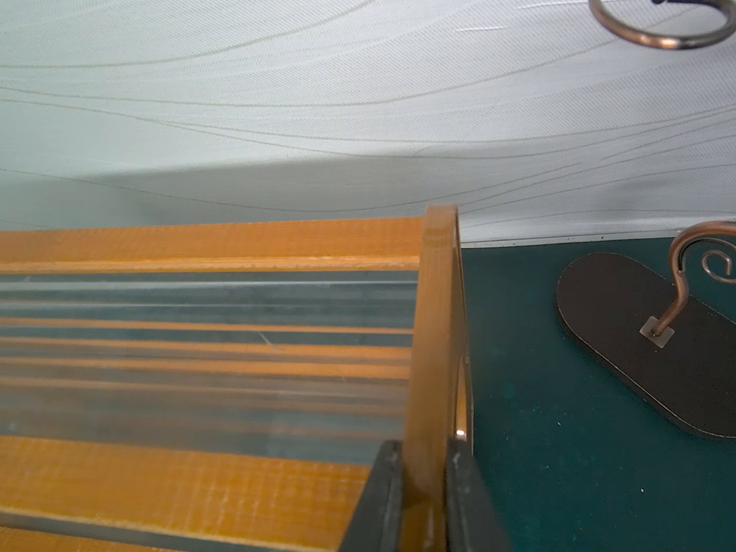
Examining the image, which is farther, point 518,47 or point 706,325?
point 706,325

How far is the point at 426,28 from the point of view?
29.6 centimetres

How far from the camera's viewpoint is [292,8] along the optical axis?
309 millimetres

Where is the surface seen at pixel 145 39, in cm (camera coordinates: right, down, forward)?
(-20.9, -21.1, 36.4)

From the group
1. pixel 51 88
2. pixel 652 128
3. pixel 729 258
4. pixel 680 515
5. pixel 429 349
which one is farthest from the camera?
pixel 51 88

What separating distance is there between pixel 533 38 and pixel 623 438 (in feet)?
1.182

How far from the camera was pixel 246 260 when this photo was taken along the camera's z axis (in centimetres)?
16.8

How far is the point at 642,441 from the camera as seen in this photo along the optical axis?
31.9 centimetres

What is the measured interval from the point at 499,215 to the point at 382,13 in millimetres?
266

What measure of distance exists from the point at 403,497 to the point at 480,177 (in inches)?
15.38

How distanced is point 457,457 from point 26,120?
2.058 feet

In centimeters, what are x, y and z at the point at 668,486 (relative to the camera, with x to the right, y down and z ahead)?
(27.6, 18.2, 29.8)

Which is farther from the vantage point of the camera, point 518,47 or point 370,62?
point 370,62

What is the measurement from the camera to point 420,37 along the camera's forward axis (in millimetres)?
303

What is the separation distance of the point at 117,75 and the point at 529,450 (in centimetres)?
55.9

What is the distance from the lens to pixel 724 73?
0.264 meters

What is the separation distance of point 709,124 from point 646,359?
0.746 feet

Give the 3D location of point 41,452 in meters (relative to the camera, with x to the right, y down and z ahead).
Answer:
(-0.107, 0.054, 0.137)

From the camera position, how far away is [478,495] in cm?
7.2

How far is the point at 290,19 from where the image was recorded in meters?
0.317

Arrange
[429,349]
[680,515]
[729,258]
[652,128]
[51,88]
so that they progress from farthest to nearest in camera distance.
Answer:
[51,88] > [729,258] > [652,128] > [680,515] > [429,349]

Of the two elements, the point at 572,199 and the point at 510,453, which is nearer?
the point at 510,453

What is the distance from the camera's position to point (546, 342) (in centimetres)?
38.9
